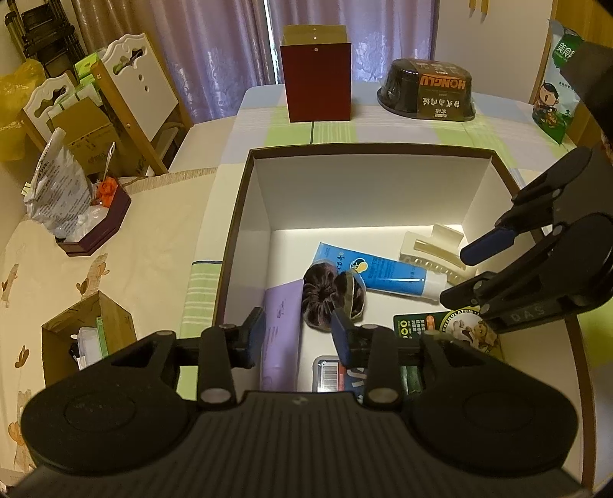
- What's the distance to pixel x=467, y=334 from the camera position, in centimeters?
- 23.9 cm
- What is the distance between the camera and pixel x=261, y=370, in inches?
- 8.8 in
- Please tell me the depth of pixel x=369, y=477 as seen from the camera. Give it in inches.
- 1.4 in
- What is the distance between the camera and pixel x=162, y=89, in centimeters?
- 92.9 cm
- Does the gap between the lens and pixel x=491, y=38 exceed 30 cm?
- yes
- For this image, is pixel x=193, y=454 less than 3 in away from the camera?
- yes
